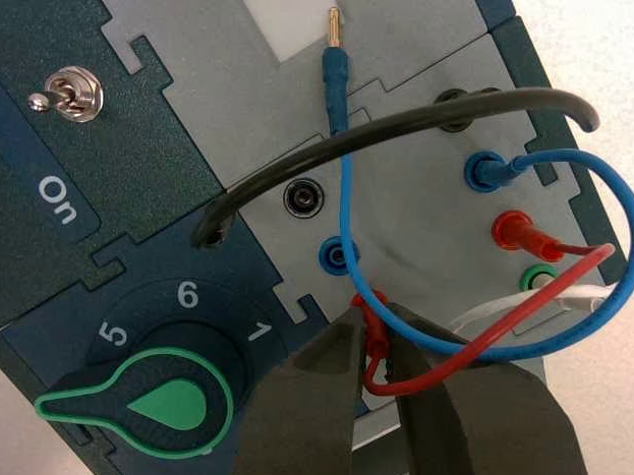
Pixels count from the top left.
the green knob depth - 139 millimetres
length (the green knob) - 55 millimetres
